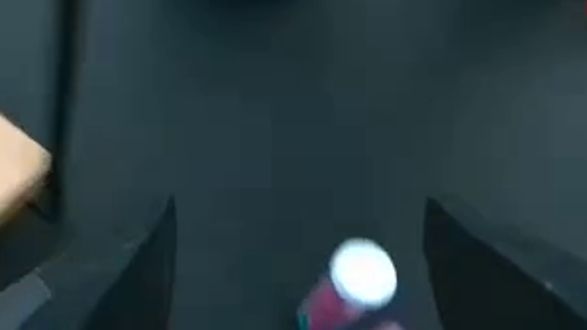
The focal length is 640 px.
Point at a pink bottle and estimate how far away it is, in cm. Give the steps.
Position in the image: (354, 289)
Endpoints: (323, 277), (374, 310)
Size in the image = sqrt((374 - 323)^2 + (310 - 277)^2) = 61 px
Actual size: about 2.5 cm
Depth = focal length * actual size / size in the image = 640 * 2.5 / 61 = 26.2 cm
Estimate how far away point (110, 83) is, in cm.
36.2
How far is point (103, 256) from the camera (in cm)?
8.0
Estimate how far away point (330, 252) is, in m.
0.335
